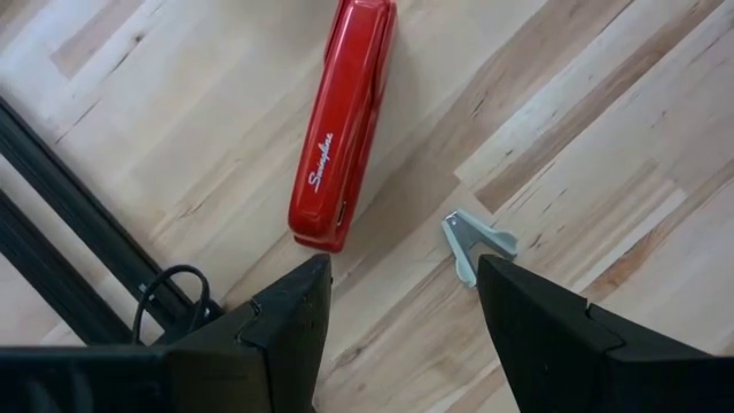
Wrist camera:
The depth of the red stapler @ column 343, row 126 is 23 cm.
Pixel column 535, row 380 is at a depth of 7 cm.
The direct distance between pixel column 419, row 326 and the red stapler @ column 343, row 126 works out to 16 cm.
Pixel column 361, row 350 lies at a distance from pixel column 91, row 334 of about 21 cm.
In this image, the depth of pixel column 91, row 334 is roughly 29 cm.
